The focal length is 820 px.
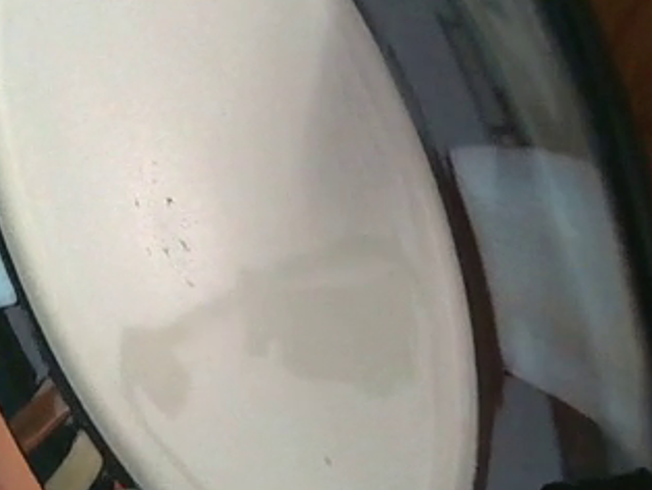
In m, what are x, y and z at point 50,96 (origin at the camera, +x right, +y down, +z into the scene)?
(-0.060, -0.032, 0.176)

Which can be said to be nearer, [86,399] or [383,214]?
[383,214]

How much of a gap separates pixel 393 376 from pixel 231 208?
0.136ft

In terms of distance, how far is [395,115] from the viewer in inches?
3.83

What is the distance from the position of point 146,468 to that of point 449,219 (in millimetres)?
136

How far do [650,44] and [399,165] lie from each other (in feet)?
0.10

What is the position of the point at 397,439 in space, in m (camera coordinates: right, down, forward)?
(0.011, 0.029, 0.123)

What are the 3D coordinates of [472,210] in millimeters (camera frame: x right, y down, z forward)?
(16, -4, 91)

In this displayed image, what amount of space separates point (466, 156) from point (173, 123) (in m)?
0.07

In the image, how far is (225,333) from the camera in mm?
155

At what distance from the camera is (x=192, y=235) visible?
152 millimetres

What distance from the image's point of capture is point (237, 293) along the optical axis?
0.15m

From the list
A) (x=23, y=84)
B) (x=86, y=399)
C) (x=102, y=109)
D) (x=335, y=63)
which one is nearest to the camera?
(x=335, y=63)

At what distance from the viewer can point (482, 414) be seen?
103mm

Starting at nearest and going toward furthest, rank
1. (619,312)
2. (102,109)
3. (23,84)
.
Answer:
1. (619,312)
2. (102,109)
3. (23,84)

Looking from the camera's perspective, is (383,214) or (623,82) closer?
(623,82)

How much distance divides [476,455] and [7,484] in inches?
16.13

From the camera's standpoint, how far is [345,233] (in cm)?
11.6

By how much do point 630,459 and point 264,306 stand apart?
72 mm

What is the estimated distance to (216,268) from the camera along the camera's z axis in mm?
150

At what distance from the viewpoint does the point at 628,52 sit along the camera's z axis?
0.09 meters

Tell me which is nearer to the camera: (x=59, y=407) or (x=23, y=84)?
(x=23, y=84)

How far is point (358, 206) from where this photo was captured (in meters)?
0.11
